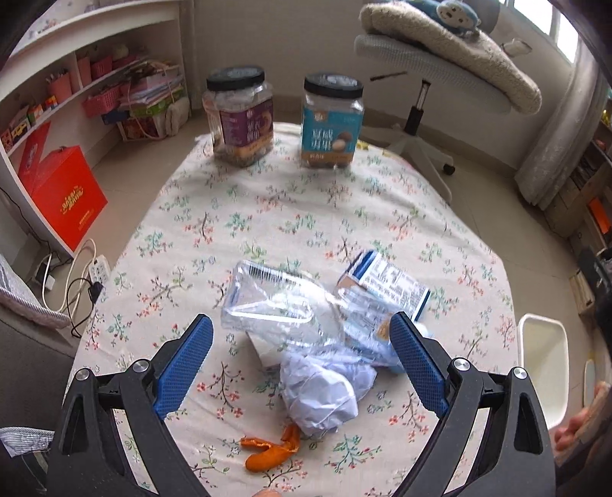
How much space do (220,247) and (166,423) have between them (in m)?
0.225

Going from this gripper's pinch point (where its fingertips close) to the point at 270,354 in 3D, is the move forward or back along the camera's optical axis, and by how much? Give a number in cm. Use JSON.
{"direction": "forward", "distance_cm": 5.6}

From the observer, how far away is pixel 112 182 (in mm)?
749

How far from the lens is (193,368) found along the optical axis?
0.278 ft

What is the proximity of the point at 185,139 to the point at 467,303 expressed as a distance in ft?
3.892

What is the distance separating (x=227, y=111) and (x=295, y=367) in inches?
13.54

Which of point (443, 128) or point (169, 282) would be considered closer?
point (169, 282)

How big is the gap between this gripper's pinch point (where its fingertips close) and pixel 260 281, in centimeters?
5.6

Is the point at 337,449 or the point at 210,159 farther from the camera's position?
the point at 210,159

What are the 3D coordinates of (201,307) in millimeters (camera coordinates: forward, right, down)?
(246, -113, 61)

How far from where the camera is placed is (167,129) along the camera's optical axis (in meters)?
0.913

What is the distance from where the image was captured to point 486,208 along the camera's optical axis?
0.819m

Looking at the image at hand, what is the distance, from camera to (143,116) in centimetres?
79.2

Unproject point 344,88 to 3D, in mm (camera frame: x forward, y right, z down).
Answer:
(274, 62, -235)

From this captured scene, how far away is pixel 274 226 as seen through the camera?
316 millimetres

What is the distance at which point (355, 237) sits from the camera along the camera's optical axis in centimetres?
31.8

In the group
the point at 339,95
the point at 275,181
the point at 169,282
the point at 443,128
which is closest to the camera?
the point at 169,282

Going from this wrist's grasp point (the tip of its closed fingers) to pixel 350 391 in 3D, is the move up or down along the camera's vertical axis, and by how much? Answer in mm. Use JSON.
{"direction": "down", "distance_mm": 67}

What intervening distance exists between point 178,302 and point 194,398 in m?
0.112

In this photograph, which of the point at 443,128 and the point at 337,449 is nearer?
the point at 337,449

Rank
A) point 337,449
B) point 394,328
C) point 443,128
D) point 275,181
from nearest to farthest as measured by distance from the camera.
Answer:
point 394,328 < point 337,449 < point 275,181 < point 443,128

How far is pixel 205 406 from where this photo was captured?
0.605ft

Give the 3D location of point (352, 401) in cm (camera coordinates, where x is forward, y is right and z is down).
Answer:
(14.6, 3.8, 10.9)

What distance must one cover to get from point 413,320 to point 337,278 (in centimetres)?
10.4

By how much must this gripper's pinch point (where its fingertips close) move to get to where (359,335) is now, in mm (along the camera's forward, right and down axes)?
(86, 57, 46)

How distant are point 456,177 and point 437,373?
116.9cm

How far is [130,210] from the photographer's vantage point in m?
0.665
